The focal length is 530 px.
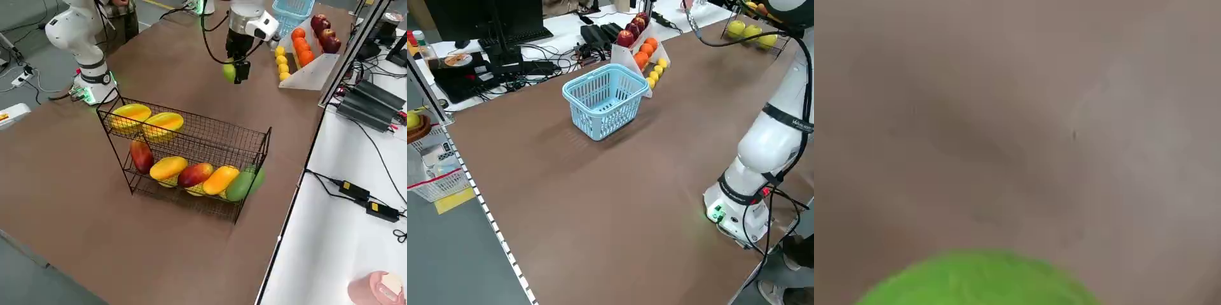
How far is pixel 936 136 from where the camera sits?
1.653 ft

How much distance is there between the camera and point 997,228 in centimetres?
49.9

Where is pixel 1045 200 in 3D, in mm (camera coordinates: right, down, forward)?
(27, 46, 492)

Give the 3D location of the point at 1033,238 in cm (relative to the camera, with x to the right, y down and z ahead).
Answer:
(1.5, 8.2, 49.4)

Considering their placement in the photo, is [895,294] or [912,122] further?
[912,122]

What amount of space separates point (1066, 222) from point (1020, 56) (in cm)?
16.1

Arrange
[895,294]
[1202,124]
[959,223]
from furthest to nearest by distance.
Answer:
[959,223], [1202,124], [895,294]

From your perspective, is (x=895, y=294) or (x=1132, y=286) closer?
(x=895, y=294)

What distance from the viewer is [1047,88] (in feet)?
1.606

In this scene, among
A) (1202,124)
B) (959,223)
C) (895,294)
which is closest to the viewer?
(895,294)

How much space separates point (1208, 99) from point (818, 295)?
16.70 inches

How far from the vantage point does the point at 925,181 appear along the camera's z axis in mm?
507

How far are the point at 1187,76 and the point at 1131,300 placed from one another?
0.212 metres

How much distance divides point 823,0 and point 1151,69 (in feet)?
1.049

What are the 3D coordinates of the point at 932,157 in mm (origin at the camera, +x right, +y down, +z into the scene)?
(-82, 5, 505)

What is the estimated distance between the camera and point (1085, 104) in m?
0.485

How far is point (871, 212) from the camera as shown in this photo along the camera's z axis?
514mm

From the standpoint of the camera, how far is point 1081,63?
1.591 ft

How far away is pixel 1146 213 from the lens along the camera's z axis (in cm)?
48.0

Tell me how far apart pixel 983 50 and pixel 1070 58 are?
3.19 inches

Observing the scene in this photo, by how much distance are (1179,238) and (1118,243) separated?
5.5 centimetres

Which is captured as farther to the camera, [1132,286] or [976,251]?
[1132,286]

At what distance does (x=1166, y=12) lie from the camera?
18.68 inches
